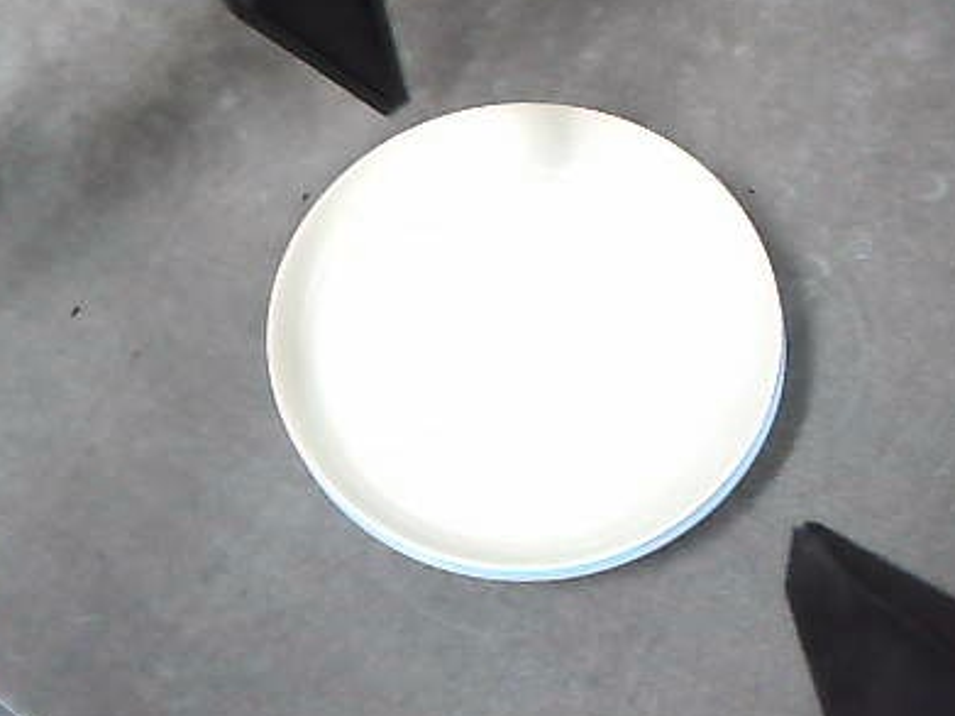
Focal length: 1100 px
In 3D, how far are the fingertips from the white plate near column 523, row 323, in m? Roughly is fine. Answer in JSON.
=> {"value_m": 0.35}
